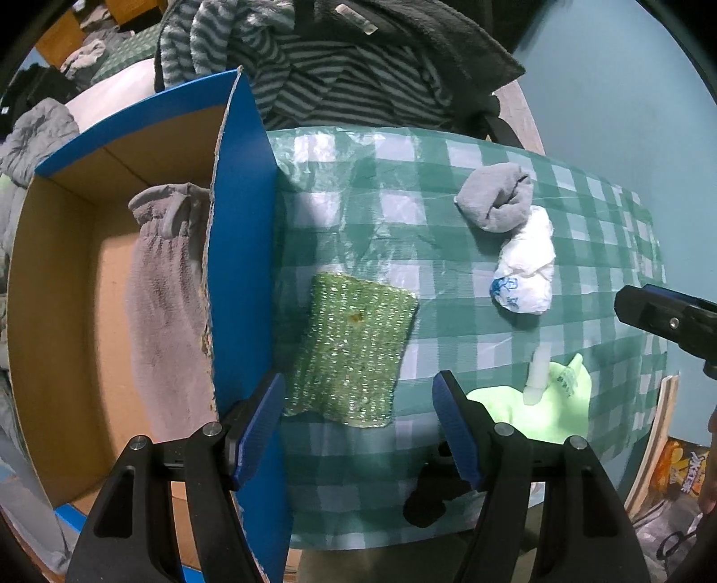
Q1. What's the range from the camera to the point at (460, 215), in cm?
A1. Approx. 21.2 cm.

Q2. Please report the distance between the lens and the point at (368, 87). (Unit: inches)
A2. Approx. 12.9 in.

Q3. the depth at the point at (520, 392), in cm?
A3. Approx. 20.5 cm.

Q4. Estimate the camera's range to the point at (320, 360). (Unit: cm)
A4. Approx. 18.0 cm.

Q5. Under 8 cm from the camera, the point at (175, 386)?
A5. No.

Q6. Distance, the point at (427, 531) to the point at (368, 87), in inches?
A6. Approx. 22.3 in.

